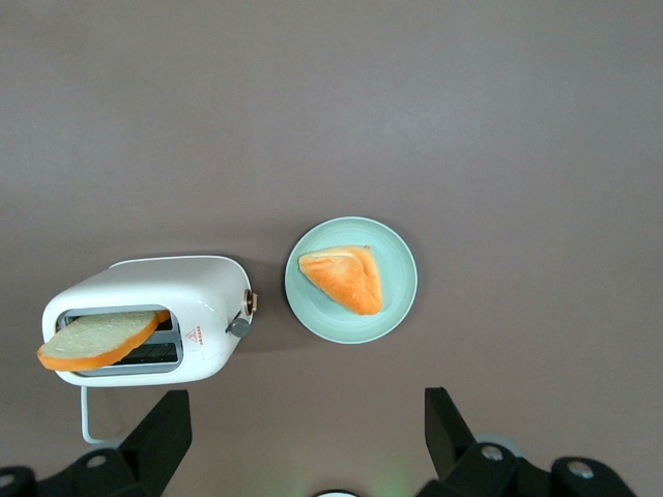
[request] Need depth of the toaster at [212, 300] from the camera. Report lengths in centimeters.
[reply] About 48.3 cm
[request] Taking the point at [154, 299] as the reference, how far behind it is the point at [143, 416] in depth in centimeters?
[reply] About 21.4 cm
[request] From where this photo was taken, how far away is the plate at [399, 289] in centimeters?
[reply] About 61.8 cm
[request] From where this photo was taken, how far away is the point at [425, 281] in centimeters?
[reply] About 62.7 cm
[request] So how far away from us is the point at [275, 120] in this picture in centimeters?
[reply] About 58.0 cm
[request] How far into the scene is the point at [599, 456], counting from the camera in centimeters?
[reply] About 68.9 cm
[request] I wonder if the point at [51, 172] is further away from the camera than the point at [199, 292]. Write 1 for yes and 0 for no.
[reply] 1
